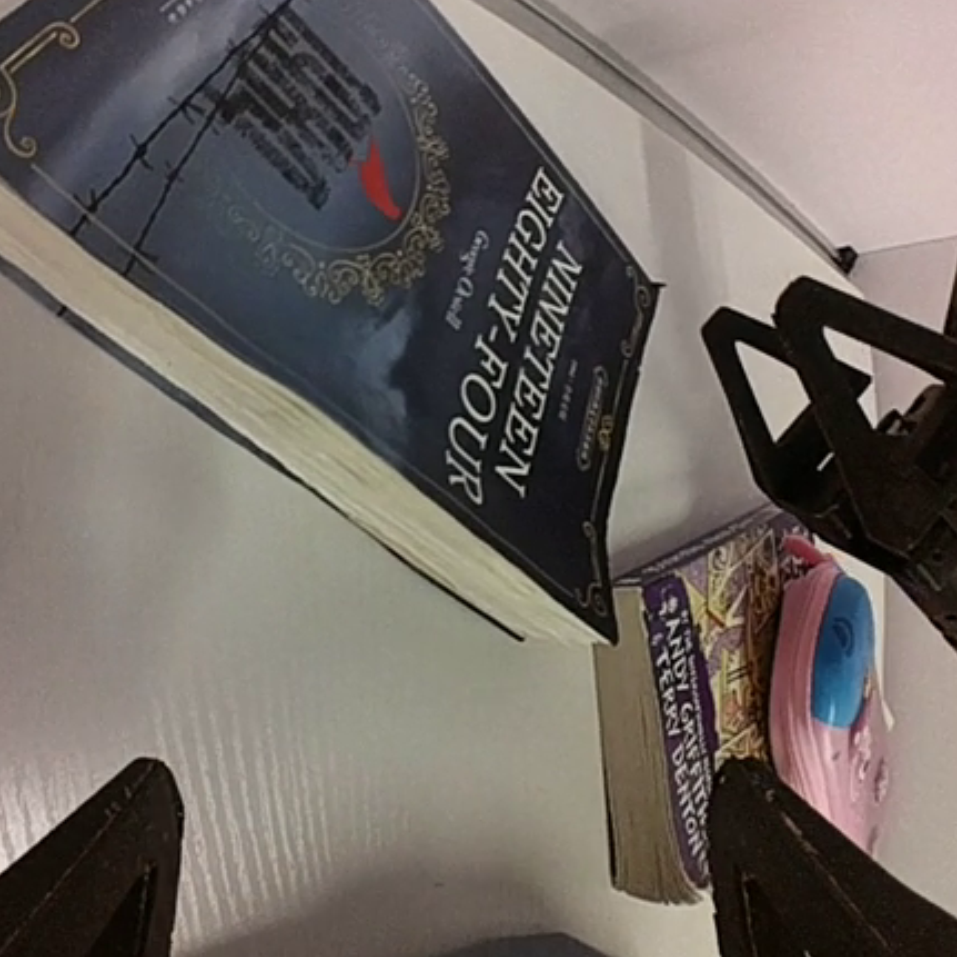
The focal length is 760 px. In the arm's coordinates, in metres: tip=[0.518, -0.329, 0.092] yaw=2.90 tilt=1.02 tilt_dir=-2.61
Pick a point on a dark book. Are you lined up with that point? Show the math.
Dark book: pixel (229, 145)
Where the gripper would land if lowered straight down: (170, 706)
Error right in the picture ≈ -0.008 m (measured in the arm's xy plane; from this camera angle, the point appears right of the landing spot)
Error up in the picture ≈ 0.116 m
Picture right, in the arm's axes = (cos(yaw), sin(yaw)) = (cos(2.90), sin(2.90)) = (-0.971, 0.239)
Picture up, in the arm's axes = (-sin(yaw), cos(yaw)) = (-0.239, -0.971)
Move = error right × picture right + error up × picture up = -0.008 × (-0.971, 0.239) + 0.116 × (-0.239, -0.971) = (-0.020, -0.115) m
Target = tip + move = (0.518, -0.329) + (-0.020, -0.115) = (0.498, -0.444) m
Distance to move = √((-0.020)² + (-0.115)²) = 0.117 m
Lined up (within 0.02 m)? 0.117 ≥ 0.02, so no
